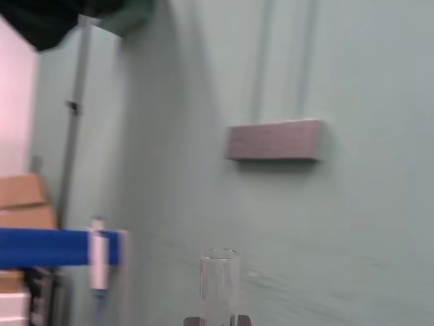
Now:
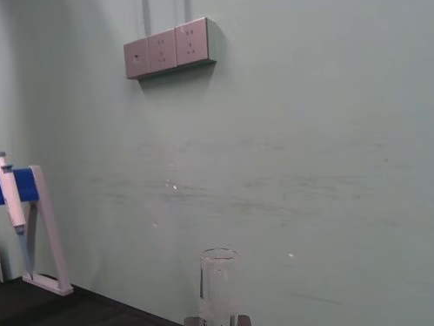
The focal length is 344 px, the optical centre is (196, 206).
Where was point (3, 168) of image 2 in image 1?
[96, 231]
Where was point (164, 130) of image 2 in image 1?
[253, 215]
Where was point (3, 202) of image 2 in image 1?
[89, 263]
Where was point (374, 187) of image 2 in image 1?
out of view
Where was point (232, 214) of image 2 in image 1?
[311, 321]
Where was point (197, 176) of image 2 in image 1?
[279, 270]
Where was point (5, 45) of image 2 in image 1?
[122, 106]
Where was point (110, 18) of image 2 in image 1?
[221, 101]
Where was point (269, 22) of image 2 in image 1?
[386, 134]
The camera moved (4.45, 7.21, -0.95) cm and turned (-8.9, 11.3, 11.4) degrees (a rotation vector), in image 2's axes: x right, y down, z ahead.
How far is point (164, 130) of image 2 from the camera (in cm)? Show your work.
In image 1: (253, 215)
Lens distortion: small
With the camera's turn undone = (253, 215) rotated by (8.9, -11.3, -11.4) degrees = (180, 157)
Shift in y = 157 − 130 = 27 px
Pixels from centre = 157 − 206 = -49 px
Depth = (focal length × move down − pixels from centre × move ahead) ÷ shift = (344 × 7.21 − (-49) × (-0.95)) ÷ 27 = (2480.24 − 46.55) ÷ 27 = 2433.69 ÷ 27 = 90.1 cm
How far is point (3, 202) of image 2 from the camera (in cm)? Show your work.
In image 1: (89, 263)
Lens distortion: small
With the camera's turn undone = (89, 263) rotated by (8.9, -11.3, -11.4) degrees = (21, 240)
Shift in y = 240 − 202 = 38 px
Pixels from centre = 240 − 206 = 34 px
Depth = (focal length × move down − pixels from centre × move ahead) ÷ shift = (344 × 7.21 − 34 × (-0.95)) ÷ 38 = (2480.24 − (-32.3)) ÷ 38 = 2512.54 ÷ 38 = 66.1 cm
